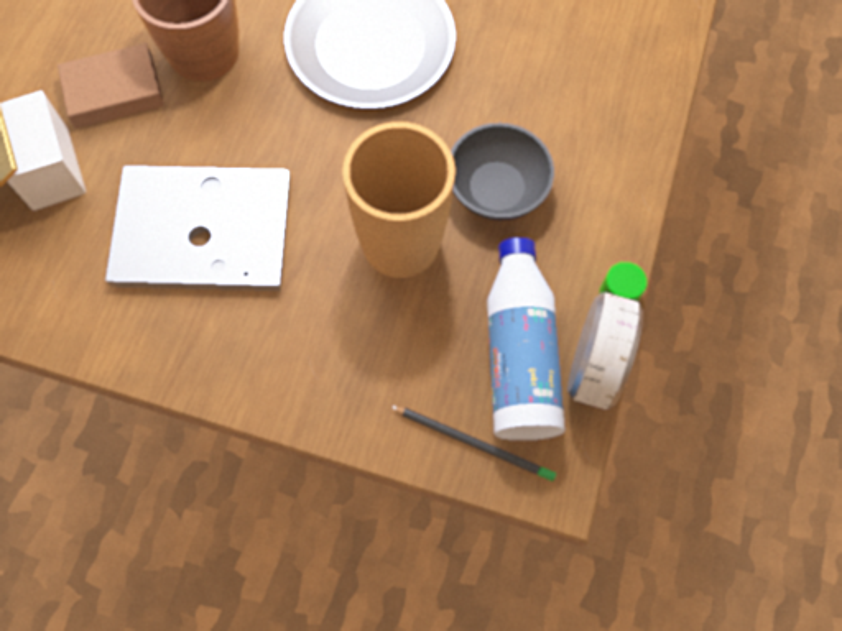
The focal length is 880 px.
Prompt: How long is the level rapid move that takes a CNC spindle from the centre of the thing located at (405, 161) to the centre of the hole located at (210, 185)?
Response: roughly 17.0 centimeters

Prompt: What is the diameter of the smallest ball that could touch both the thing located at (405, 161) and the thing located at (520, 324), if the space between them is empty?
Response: roughly 4.6 centimeters

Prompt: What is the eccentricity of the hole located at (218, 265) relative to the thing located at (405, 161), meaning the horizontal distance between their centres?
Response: roughly 15.3 centimeters

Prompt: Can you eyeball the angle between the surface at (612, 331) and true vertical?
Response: roughly 89 deg

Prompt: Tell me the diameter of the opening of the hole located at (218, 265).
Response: roughly 1.3 centimeters

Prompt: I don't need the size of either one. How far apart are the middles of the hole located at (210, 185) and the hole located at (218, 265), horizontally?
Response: roughly 7.6 centimeters

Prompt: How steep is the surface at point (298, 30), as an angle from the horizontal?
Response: roughly 26 deg

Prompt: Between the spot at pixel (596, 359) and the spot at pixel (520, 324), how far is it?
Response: roughly 6.7 centimeters

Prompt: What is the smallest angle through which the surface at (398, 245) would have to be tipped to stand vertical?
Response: roughly 2 deg

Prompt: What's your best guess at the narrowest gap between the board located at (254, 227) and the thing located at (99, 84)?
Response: roughly 5.9 centimeters

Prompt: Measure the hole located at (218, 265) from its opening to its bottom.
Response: roughly 0.4 centimeters

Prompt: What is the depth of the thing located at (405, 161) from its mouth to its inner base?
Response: roughly 12.0 centimeters

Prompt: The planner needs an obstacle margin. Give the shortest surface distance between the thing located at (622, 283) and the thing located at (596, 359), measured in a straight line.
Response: roughly 1.1 centimeters

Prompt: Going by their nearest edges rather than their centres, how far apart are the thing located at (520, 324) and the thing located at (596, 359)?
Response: roughly 0.5 centimeters

